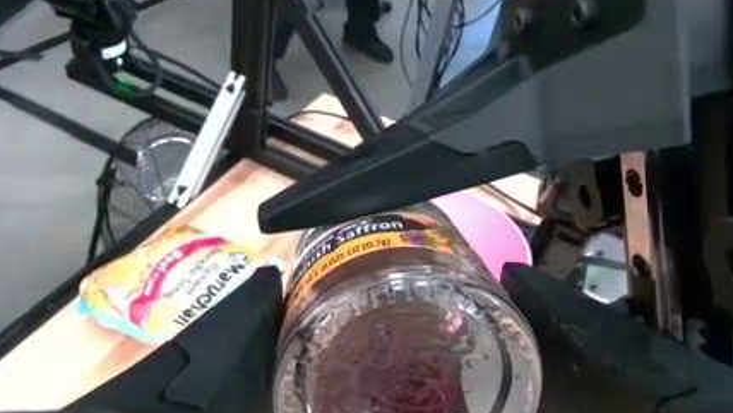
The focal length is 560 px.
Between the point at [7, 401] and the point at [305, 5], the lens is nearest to the point at [7, 401].
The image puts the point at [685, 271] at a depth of 4.7 inches.
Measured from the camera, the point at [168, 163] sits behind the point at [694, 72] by 43.3 inches.
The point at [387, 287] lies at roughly 3.1 inches from the camera.
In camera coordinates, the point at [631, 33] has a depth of 3.4 inches.
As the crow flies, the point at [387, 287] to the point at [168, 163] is 47.3 inches.
